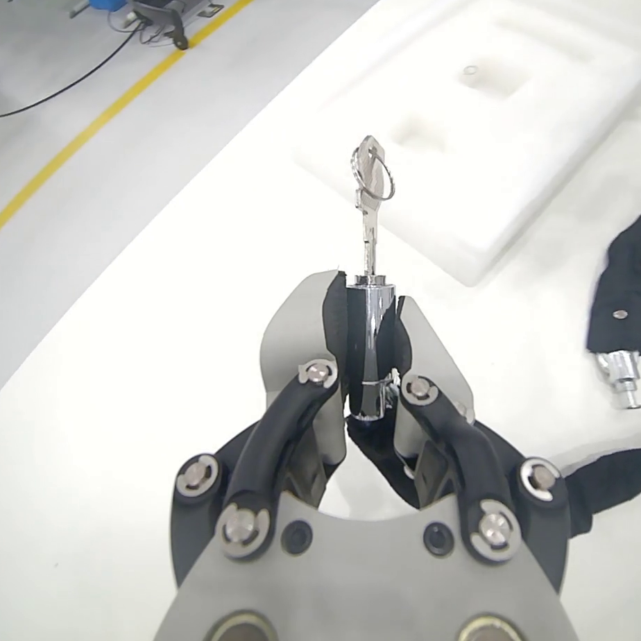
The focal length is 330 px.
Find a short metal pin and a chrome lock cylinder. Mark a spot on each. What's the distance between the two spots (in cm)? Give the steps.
Short metal pin: pixel (622, 380), depth ≈ 19.6 cm
Chrome lock cylinder: pixel (369, 322), depth ≈ 11.1 cm
Gap in the image plane ≈ 15.9 cm
Depth gap = 19.6 - 11.1 = 8.5 cm
Straight-line distance = sqrt(gap in the image plane^2 + depth gap^2) = sqrt(15.9^2 + 8.5^2) = 18.0 cm
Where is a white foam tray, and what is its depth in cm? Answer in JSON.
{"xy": [501, 91], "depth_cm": 27.8}
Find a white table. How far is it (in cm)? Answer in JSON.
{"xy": [120, 347], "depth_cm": 24.3}
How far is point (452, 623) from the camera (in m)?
0.05
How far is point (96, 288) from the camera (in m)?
0.27
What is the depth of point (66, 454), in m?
0.21
